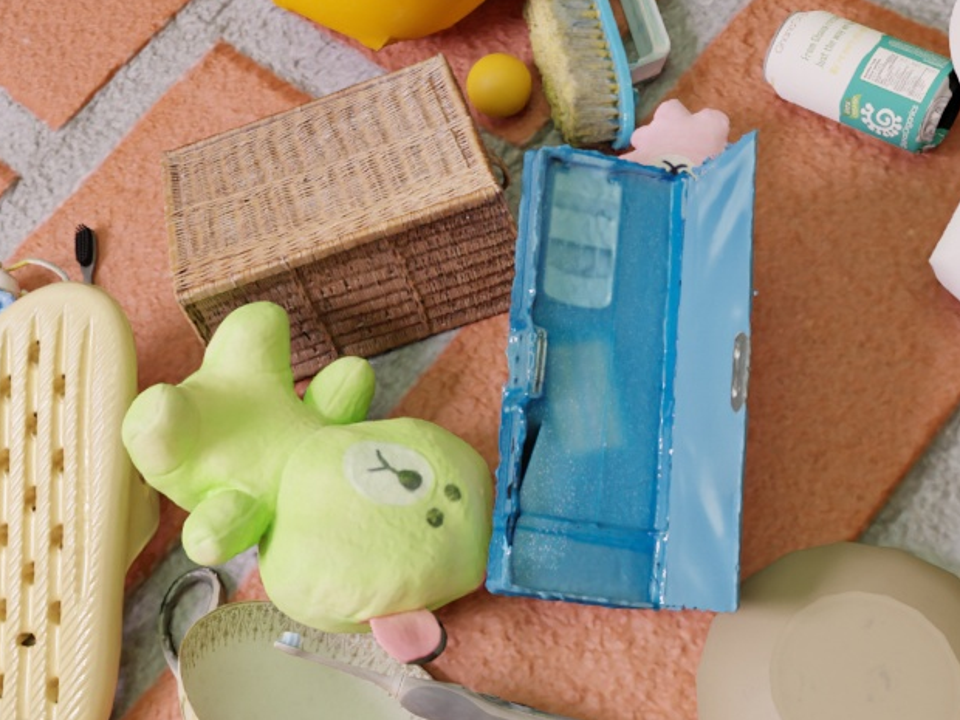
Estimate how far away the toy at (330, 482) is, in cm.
73.4
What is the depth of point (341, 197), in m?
0.76
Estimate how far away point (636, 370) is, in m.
0.64
